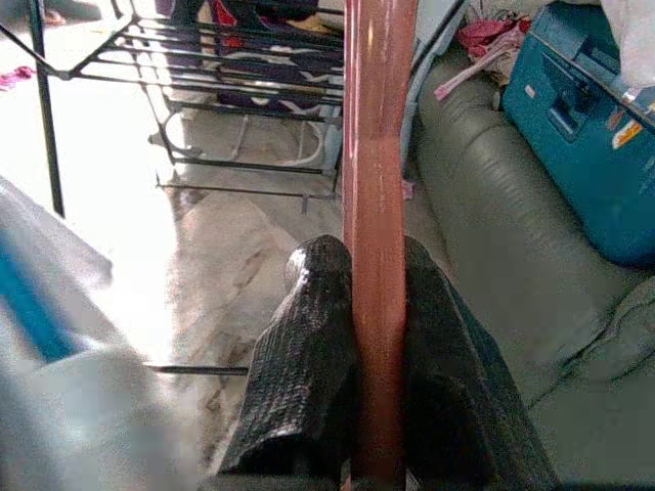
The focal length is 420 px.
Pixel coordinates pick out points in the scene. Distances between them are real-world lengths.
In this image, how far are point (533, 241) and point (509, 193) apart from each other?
12.4cm

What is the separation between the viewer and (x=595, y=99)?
0.646 meters

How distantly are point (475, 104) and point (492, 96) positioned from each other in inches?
2.05

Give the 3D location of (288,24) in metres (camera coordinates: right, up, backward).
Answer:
(-0.097, 0.541, -1.026)

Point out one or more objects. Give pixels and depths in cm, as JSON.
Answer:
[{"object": "blue box", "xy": [583, 133], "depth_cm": 66.8}]

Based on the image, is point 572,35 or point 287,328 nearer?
point 287,328

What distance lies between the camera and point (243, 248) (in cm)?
109.0

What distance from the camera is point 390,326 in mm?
65

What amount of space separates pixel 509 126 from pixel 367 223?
943mm

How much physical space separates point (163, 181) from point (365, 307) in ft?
4.097

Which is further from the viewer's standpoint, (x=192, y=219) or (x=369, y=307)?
(x=192, y=219)

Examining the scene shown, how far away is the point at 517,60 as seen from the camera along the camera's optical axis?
2.931ft

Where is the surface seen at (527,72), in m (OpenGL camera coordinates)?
(0.414, 0.350, -0.850)

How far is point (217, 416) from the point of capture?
780mm

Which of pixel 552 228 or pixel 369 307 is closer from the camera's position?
pixel 369 307

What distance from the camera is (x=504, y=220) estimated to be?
0.786 metres

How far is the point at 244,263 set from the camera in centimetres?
105.3

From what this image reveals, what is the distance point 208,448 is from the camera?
749 millimetres
